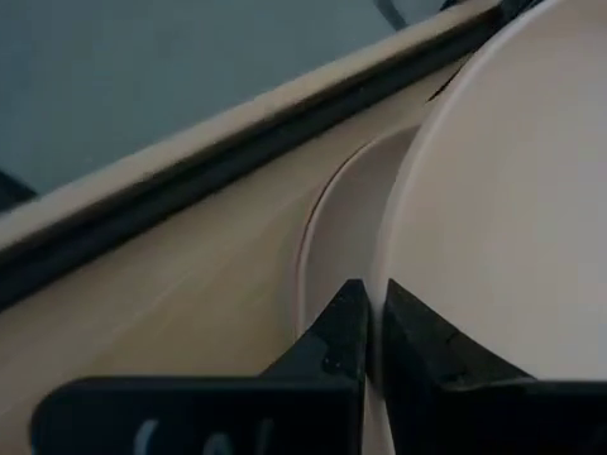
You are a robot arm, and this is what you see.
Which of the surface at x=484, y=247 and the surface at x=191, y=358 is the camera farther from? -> surface at x=191, y=358
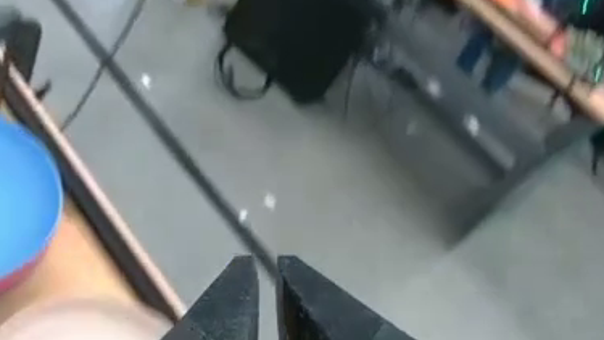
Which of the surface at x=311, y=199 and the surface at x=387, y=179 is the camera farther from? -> surface at x=387, y=179
